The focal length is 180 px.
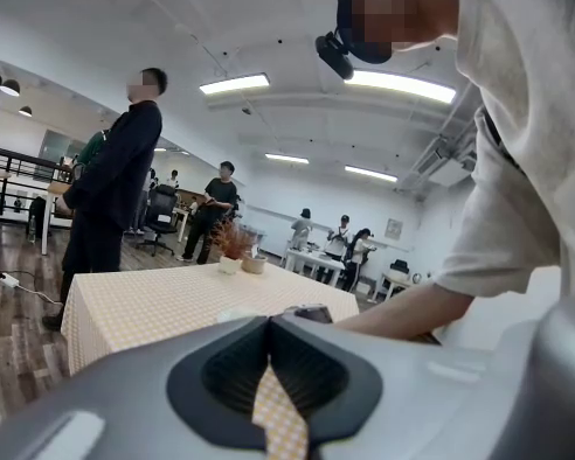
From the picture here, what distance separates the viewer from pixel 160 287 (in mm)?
469

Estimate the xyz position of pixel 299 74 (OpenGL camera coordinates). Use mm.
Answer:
(270, 2501, -2304)

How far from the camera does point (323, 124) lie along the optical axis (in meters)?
3.332

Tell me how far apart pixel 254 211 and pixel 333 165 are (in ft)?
9.399

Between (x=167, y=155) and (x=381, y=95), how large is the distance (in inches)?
265.61

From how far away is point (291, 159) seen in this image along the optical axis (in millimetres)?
4190

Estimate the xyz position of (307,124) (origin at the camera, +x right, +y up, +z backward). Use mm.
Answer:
(480, 2254, -3460)

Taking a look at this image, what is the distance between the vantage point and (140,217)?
8.108 feet

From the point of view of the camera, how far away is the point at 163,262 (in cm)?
220.0

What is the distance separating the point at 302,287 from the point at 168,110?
12.628 ft

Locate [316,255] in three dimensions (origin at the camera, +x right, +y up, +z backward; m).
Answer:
(0.447, -0.390, -2.733)

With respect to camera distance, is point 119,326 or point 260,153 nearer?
point 119,326

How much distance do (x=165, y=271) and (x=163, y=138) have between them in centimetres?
348.9

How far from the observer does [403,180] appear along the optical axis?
163.76 inches

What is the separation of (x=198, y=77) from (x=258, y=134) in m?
2.084

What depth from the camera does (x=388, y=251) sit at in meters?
4.726

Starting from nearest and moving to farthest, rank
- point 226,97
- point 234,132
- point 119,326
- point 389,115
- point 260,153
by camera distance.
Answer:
point 119,326 → point 389,115 → point 226,97 → point 234,132 → point 260,153

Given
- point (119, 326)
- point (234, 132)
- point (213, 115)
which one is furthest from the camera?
point (234, 132)

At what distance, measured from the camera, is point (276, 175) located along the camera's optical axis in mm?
5530

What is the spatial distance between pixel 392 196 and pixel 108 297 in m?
5.689

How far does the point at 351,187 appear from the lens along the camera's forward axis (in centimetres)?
497.5

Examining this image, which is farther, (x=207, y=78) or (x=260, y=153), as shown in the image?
(x=260, y=153)

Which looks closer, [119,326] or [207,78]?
[119,326]
